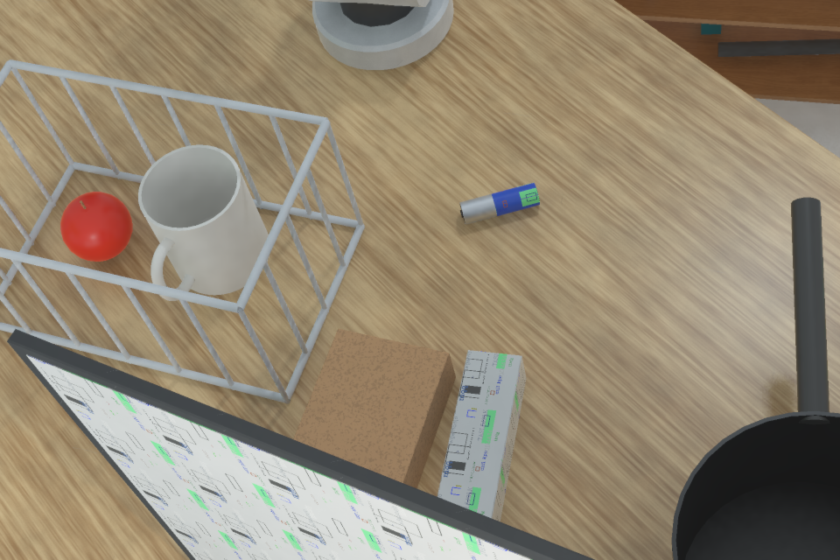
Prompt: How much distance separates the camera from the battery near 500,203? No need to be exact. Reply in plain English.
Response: It's about 1.2 metres away.

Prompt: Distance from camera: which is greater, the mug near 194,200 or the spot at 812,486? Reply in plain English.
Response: It's the mug near 194,200.

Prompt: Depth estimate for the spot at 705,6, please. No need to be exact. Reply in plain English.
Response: Close to 2.1 metres.

